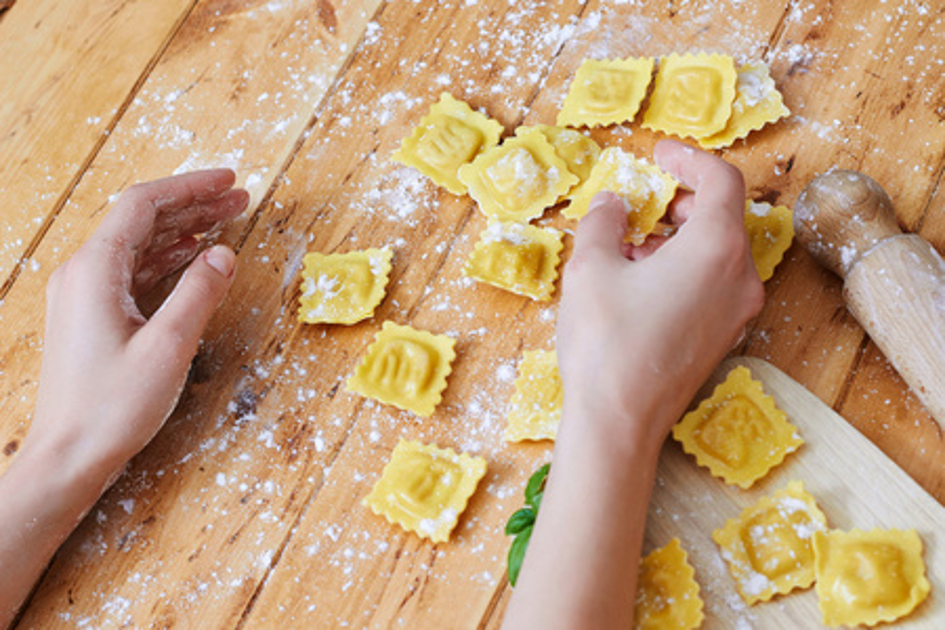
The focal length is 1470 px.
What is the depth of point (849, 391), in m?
0.697
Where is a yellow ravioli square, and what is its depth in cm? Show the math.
Location: (738, 431)
Opposite edges: (673, 427), (803, 442)
Apparent size = sqrt((803 - 673)^2 + (442 - 427)^2) = 131 px
Real size: about 6.0 cm
Distance = focal length * real size / apparent size = 1470 * 6.0 / 131 = 67.3 cm
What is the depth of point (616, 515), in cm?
63.2
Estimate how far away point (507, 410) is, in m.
0.719
